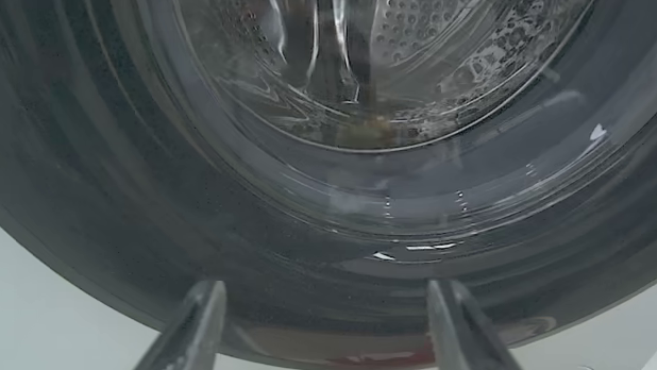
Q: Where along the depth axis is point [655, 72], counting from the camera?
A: It's roughly 32.1 centimetres from the lens.
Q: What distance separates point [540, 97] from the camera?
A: Around 34.7 centimetres.
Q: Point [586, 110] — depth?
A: I'd estimate 33.8 centimetres.
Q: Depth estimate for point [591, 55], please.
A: 33.7 centimetres or so.
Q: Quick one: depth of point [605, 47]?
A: 33.3 centimetres or so.
